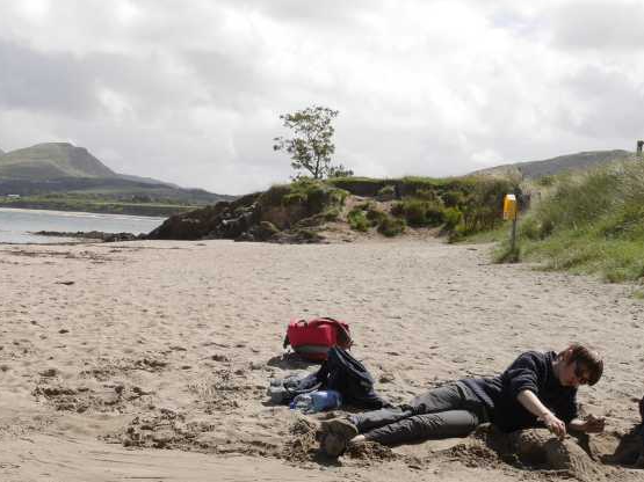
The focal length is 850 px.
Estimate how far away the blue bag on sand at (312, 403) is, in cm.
706.2
